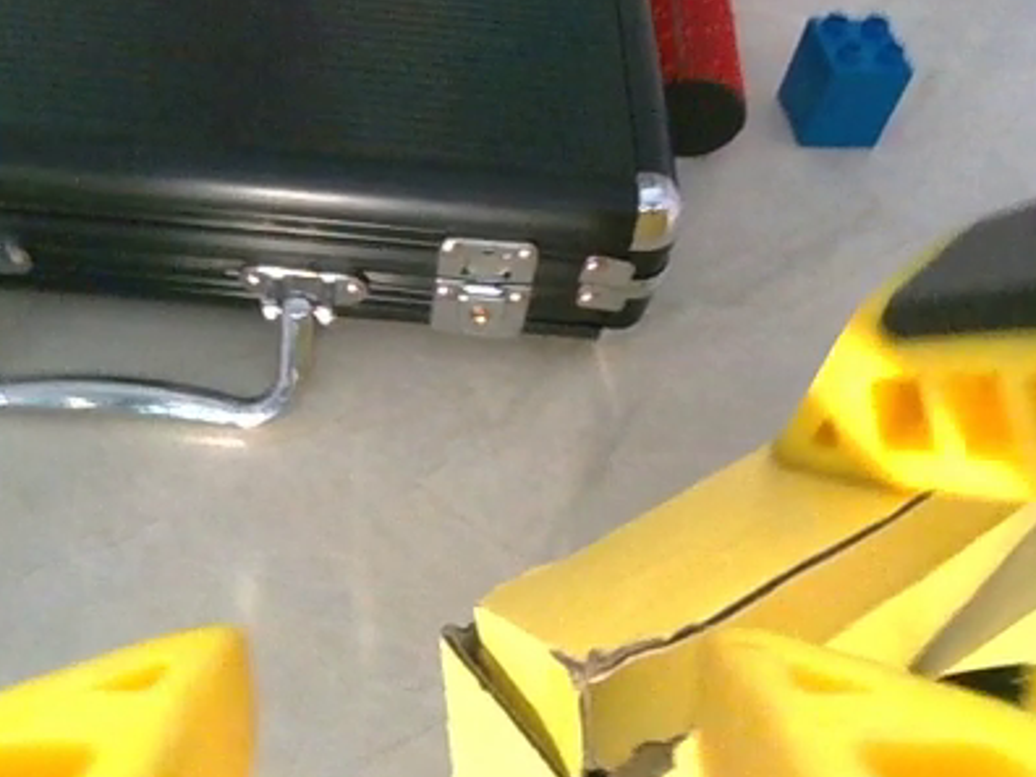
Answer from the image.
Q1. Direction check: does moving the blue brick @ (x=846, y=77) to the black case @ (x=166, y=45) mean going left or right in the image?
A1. left

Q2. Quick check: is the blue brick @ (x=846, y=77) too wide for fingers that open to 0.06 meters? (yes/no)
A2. no

